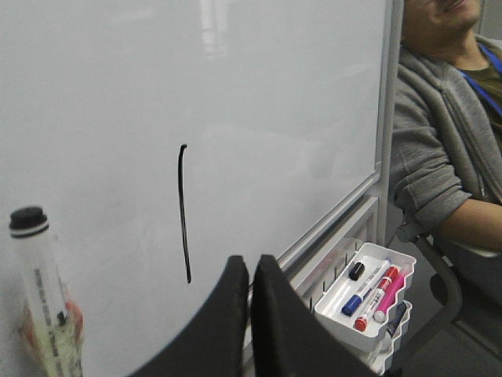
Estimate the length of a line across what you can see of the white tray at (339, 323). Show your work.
Actual size ≈ 8.9 cm
Edge pixels: (338, 278), (395, 308)
Size in the image = √((395 - 338)² + (308 - 278)²) = 64 px
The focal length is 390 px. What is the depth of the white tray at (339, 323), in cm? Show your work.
Depth = focal length × actual size / size in the image = 390 × 8.9 / 64 = 54.2 cm
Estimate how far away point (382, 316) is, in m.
0.517
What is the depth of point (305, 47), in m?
0.383
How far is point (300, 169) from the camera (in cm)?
41.4
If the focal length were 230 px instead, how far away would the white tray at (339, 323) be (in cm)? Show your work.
Depth = focal length × actual size / size in the image = 230 × 8.9 / 64 = 32.0 cm
